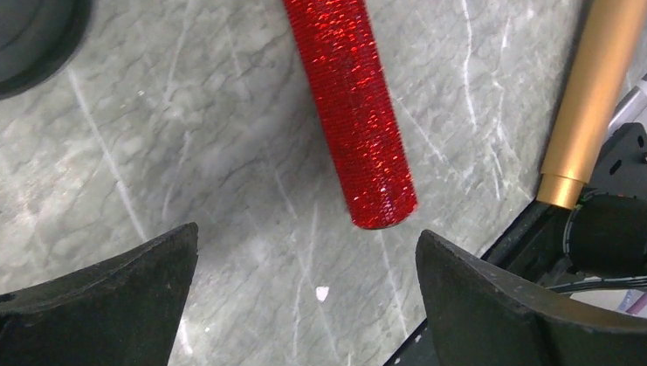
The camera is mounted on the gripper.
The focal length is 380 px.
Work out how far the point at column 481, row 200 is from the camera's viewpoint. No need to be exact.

27 centimetres

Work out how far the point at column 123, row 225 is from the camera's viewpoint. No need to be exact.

19 centimetres

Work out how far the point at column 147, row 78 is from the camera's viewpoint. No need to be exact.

18 centimetres

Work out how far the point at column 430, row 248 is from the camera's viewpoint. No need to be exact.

13 centimetres

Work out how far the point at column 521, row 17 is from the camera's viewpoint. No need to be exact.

26 centimetres

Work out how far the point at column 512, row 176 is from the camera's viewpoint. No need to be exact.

28 centimetres

